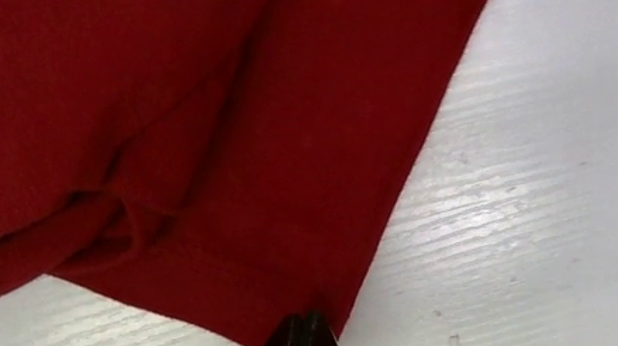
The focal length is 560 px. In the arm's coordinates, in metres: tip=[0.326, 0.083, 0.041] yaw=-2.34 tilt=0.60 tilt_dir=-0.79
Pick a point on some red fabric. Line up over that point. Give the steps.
Red fabric: at (171, 114)
Spot straight below the gripper: (306, 311)
Gap right in the image ≈ -0.029 m
Gap up in the image ≈ 0.057 m
Image right, in the arm's axes = (cos(yaw), sin(yaw)) = (cos(-2.34), sin(-2.34)) = (-0.696, -0.718)
Image up, in the arm's axes = (-sin(yaw), cos(yaw)) = (0.718, -0.696)
Move = gap right · image right + gap up · image up = -0.029 · (-0.696, -0.718) + 0.057 · (0.718, -0.696) = (0.061, -0.019) m
Goal = tip + move = (0.326, 0.083) + (0.061, -0.019) = (0.387, 0.064) m
Distance to move = √(0.061² + (-0.019)²) = 0.064 m
Lined up to begin with (within 0.02 m)? 0.064 ≥ 0.02, so no
